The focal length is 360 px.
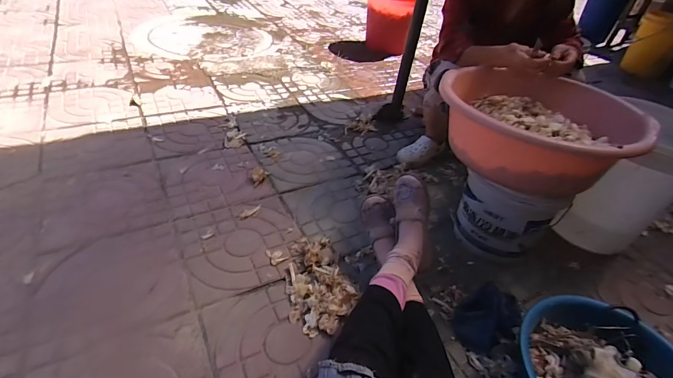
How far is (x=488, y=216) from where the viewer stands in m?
0.872

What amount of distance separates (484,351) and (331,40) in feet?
6.219

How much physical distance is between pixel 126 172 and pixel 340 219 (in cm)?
67.5

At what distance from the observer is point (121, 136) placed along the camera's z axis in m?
1.289

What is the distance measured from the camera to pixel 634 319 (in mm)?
637

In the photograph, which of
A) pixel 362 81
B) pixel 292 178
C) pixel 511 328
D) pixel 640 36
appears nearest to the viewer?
pixel 511 328

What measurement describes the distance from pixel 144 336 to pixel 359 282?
46.7 centimetres

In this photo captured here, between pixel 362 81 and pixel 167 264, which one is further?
pixel 362 81

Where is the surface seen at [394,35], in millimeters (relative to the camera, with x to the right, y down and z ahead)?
(306, -808, 1920)

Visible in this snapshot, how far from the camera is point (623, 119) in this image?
2.568ft

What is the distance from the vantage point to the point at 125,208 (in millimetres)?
1023

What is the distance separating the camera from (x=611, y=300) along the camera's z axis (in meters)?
0.810

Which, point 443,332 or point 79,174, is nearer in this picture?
point 443,332

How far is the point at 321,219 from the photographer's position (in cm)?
104.3

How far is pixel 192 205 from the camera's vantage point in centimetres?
106.5

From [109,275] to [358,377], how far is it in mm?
647

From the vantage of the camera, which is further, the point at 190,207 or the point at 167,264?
the point at 190,207

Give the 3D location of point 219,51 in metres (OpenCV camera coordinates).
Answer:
(-0.601, -0.706, 1.905)

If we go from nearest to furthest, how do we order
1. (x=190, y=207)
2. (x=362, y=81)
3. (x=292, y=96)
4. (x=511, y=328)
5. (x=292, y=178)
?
(x=511, y=328), (x=190, y=207), (x=292, y=178), (x=292, y=96), (x=362, y=81)

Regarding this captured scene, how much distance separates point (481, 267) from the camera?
92.8 cm

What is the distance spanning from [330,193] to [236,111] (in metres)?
0.603

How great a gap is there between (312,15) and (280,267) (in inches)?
83.54

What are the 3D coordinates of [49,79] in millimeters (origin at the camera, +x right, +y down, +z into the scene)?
(-1164, -443, 1529)
